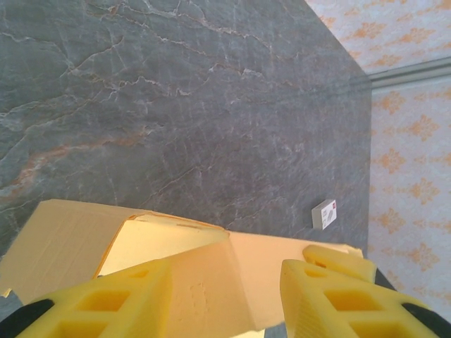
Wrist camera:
Which side edge of the frame is the small white card near (x=325, y=213) farthest from: left or right?
Answer: left
Is more or less of the small white card near (x=325, y=213) found on the photo's right half than on its left half?
Answer: more
